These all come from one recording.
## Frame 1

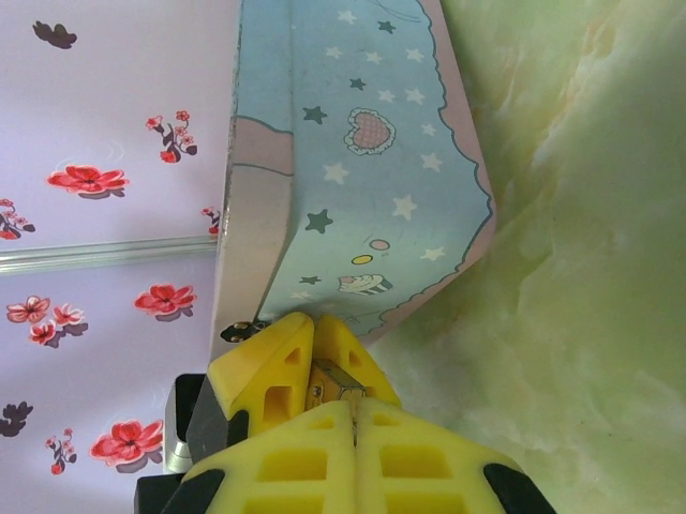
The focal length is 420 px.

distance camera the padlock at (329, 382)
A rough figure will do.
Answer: about 0.12 m
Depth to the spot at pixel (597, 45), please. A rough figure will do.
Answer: about 0.11 m
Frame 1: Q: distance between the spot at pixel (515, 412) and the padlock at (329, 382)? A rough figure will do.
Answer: about 0.08 m
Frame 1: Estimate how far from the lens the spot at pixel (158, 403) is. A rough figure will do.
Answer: about 0.77 m
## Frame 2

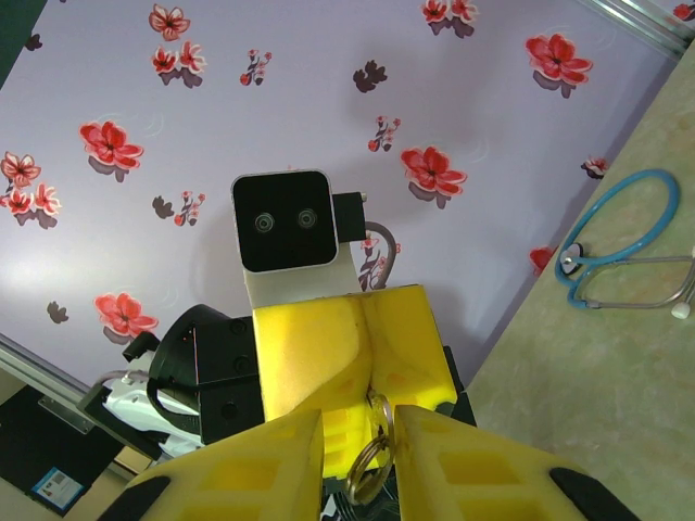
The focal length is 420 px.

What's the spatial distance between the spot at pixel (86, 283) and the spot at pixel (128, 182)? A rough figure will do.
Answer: about 0.20 m
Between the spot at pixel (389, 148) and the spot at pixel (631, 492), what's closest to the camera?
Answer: the spot at pixel (631, 492)
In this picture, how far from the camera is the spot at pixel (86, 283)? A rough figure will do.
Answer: about 0.75 m
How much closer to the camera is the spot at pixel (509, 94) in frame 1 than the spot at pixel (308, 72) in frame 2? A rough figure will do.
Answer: 0.58 m
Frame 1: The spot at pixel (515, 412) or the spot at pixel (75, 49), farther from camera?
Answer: the spot at pixel (75, 49)
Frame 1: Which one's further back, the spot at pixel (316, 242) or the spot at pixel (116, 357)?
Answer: the spot at pixel (116, 357)
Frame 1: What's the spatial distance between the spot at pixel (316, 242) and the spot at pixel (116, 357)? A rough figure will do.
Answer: about 0.83 m
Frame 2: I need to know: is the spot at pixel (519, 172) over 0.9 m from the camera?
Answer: no
